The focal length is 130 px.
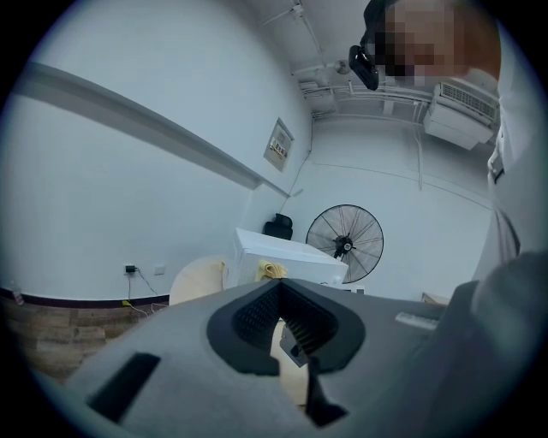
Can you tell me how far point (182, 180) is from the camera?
0.860m

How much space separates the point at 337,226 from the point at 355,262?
409 mm

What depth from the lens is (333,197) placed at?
5.721 feet

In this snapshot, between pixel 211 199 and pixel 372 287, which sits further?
pixel 372 287

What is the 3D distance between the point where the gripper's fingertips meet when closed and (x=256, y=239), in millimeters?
385

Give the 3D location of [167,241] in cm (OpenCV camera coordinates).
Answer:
(-90.1, 20.8, 86.2)

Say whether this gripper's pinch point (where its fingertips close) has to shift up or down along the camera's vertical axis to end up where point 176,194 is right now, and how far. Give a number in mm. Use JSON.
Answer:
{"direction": "up", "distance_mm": 223}

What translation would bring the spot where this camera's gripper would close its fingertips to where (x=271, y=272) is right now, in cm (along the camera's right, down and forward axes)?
(-2.0, 6.7, 15.2)

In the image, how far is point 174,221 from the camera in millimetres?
881

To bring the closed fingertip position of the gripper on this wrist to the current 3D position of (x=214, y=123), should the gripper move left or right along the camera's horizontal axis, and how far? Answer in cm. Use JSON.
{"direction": "left", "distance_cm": 47.3}

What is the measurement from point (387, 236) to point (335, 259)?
1364mm

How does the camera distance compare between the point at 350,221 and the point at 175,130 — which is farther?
the point at 350,221

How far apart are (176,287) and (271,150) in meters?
1.501

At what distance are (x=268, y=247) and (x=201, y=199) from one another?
92.1 cm

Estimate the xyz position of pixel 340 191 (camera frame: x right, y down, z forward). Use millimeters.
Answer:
(891, -358, 1708)

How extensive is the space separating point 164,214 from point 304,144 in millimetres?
2047

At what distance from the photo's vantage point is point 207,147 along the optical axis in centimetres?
90.6

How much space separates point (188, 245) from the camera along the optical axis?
1028 millimetres

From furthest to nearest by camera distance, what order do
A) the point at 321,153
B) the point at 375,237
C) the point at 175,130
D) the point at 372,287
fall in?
1. the point at 321,153
2. the point at 372,287
3. the point at 375,237
4. the point at 175,130

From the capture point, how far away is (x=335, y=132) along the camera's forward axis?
182.6cm

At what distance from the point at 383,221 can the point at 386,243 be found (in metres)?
0.274

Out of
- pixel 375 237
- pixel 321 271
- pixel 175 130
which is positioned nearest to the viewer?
pixel 321 271

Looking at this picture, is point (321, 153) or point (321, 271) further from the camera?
point (321, 153)

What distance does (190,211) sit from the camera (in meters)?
0.978

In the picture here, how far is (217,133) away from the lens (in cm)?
82.5

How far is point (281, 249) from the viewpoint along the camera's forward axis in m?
0.452

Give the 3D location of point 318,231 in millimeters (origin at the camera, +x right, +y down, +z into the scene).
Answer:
(399, 145, 1204)
